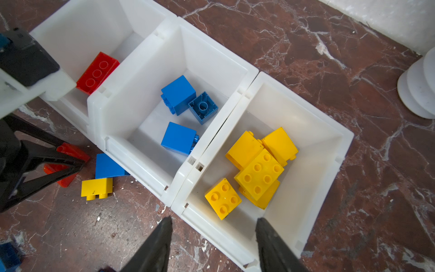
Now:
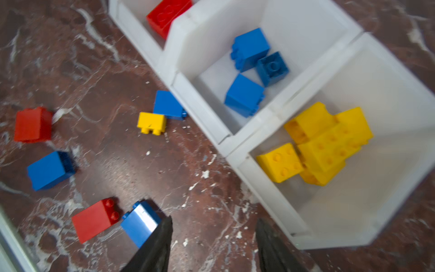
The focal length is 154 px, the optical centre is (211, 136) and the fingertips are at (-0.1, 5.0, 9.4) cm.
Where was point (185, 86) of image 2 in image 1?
[118, 148]
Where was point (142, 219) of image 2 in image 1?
out of view
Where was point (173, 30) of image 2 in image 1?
[90, 106]
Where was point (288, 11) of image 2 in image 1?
[203, 57]
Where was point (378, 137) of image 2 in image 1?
[304, 148]
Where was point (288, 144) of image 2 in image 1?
[223, 180]
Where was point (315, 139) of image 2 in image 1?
[245, 169]
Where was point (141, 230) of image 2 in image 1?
out of view
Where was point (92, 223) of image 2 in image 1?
out of view
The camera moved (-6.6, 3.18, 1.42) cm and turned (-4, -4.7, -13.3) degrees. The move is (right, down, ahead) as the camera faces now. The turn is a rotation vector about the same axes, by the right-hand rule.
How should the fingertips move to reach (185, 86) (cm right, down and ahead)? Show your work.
Match in image 1: (118, 148)
Lens distortion: small
With the camera's turn undone = (118, 148) rotated by (4, 4.7, 13.3) degrees = (135, 118)
Parallax in x = 135 - 185 = -50 px
Pixels from centre = 135 - 211 = -76 px
Depth = (focal length * move right - pixels from centre * move ahead) / parallax = (154 * (-6.6) - (-76) * 1.42) / (-50) = (-1016.4 - (-107.92)) / (-50) = -908.48 / (-50) = 18.2 cm
Right of the camera ~ -3.1 cm
Down from the camera ~ -5.5 cm
Offset = (right, down, depth) - fingertips = (-3.1, -5.5, 18.2) - (-0.1, 5.0, 9.4) = (-3.0, -10.5, 8.8) cm
Between the fingers? no
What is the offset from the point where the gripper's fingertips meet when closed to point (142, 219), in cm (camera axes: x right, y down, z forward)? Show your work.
Match in image 1: out of view, so can't triangulate
Depth ~ 18.2 cm
Right of the camera ~ -8.2 cm
Down from the camera ~ 9.2 cm
Offset = (right, down, depth) - fingertips = (-8.2, 9.2, 18.2) - (-0.1, 5.0, 9.4) = (-8.1, 4.2, 8.8) cm
Between the fingers? no
